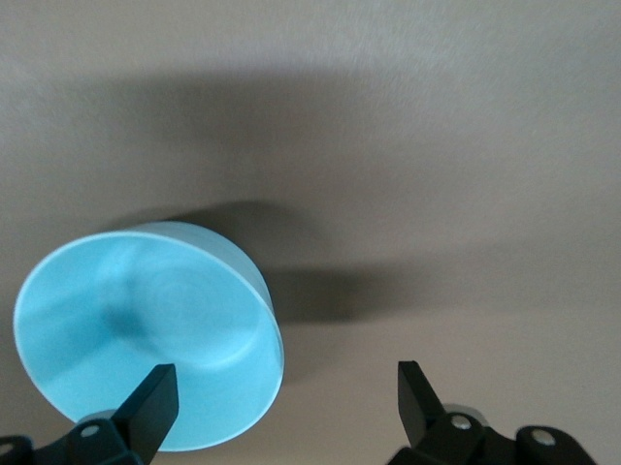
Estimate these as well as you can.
sideways offset the blue bowl at 117,304 vs gripper
Answer: left 0.098 m
How far away along the pointing direction is the blue bowl at 117,304 from the gripper fingertips?
Answer: about 0.048 m
In the wrist camera's image, what's the vertical gap between the blue bowl at 117,304 and the gripper's pointing direction?
Answer: up 0.015 m
